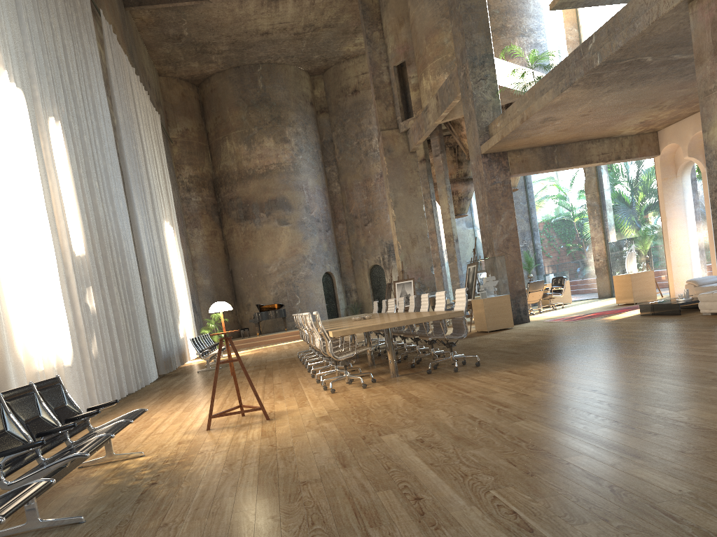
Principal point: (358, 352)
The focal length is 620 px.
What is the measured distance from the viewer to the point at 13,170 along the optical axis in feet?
23.3

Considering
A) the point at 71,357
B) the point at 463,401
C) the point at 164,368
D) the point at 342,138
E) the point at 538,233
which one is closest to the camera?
the point at 463,401

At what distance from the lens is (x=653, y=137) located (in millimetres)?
14139

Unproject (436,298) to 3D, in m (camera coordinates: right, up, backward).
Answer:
(1.15, 0.78, -9.09)

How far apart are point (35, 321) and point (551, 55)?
11321 mm

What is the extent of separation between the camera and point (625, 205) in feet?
112

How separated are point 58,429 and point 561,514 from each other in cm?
330

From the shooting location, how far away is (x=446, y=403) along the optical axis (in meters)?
5.68

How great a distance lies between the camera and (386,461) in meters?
3.99

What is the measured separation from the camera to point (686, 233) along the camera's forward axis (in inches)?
569

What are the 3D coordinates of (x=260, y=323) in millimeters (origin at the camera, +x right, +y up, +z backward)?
(-4258, 1231, -26824)

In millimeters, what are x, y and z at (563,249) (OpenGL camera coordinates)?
(12438, 6223, -37371)

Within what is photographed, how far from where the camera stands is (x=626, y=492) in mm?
2811

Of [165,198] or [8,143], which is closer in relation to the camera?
[8,143]

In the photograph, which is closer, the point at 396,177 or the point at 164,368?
the point at 164,368

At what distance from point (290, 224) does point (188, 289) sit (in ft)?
21.9

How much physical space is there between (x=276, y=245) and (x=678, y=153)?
16.3 meters

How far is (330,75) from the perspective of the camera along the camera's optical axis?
90.2ft

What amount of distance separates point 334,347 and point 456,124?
37.6 feet

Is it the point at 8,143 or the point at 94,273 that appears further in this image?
the point at 94,273

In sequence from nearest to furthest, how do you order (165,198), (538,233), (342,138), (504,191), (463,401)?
1. (463,401)
2. (504,191)
3. (165,198)
4. (342,138)
5. (538,233)

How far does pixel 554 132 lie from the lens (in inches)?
495

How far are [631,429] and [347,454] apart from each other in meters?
1.86
